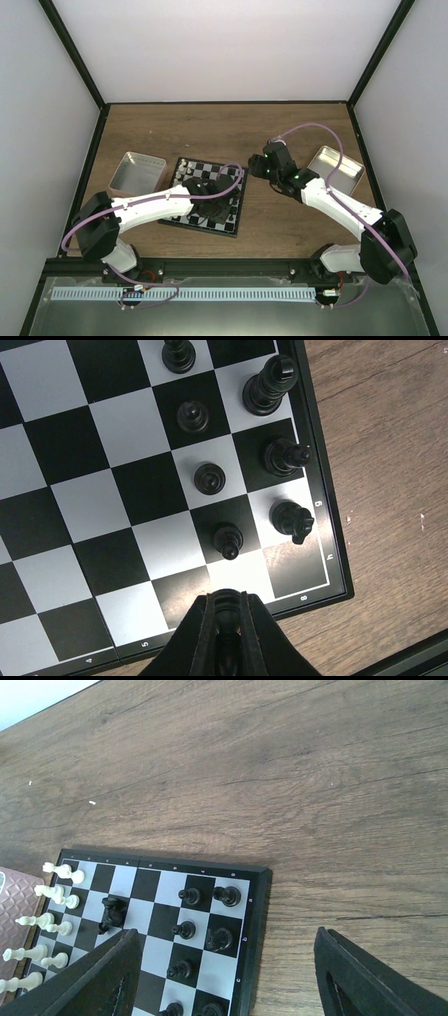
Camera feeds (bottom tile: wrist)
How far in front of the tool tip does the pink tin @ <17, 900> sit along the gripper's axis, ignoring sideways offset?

0.211 meters.

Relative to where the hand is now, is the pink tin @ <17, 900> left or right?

Left.

